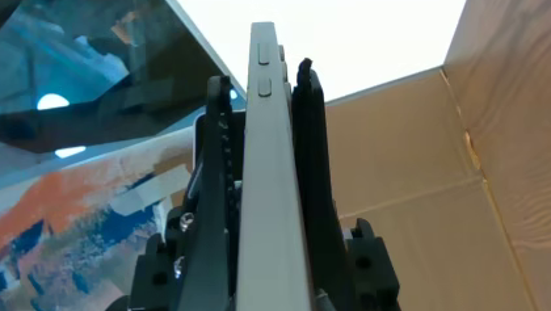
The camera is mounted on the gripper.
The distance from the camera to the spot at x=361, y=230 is 0.19 m.
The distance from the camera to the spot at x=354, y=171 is 0.81 m.
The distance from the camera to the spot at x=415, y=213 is 0.76 m.
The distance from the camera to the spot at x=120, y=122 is 0.84 m.
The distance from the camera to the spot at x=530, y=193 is 0.58 m.
